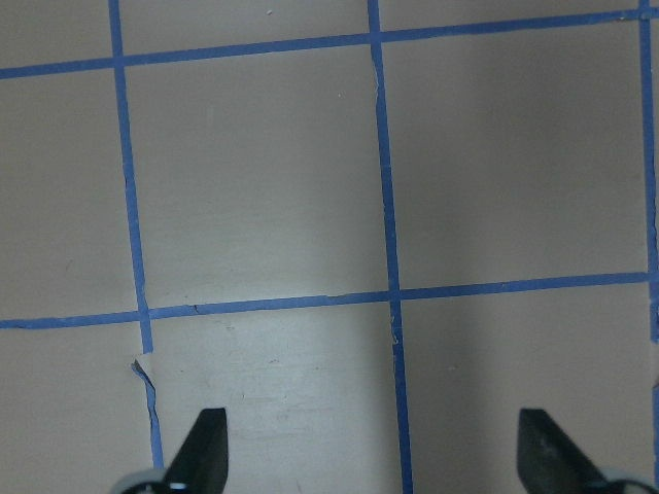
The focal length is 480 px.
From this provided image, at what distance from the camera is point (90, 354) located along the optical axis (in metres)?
0.463

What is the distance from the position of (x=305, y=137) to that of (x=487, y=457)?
35.2cm

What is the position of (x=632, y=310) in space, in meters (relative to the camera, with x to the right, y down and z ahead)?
(0.280, 0.060, 0.445)

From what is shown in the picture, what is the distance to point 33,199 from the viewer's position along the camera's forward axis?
455 millimetres

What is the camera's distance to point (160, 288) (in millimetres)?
457

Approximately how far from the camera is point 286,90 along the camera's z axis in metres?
0.441

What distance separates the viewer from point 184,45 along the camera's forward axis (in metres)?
0.442

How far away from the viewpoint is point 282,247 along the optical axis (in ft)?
1.480

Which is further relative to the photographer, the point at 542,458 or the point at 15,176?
the point at 15,176

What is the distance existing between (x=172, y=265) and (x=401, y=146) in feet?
0.799

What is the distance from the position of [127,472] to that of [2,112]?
14.53 inches

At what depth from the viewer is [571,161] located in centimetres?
43.8

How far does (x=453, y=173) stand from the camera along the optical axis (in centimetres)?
44.2

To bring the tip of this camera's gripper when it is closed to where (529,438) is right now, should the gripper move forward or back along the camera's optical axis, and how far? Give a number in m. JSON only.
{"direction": "back", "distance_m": 0.023}

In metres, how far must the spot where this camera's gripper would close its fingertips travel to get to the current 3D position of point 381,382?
0.306

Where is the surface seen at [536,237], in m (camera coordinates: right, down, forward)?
(0.189, -0.008, 0.444)

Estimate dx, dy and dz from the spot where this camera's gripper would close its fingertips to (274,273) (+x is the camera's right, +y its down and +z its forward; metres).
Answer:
(-0.069, -0.033, 0.292)

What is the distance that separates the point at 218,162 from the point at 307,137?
0.086 meters

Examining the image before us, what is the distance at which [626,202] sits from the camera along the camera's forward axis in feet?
1.442

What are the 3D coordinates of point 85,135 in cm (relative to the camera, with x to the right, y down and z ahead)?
(-23.5, -10.5, 45.0)

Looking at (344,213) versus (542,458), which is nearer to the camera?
(542,458)

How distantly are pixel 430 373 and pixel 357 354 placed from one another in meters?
0.072

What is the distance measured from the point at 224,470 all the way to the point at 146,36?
1.389 feet

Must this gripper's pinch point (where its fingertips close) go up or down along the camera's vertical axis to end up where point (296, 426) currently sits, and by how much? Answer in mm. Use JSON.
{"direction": "down", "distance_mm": 117}
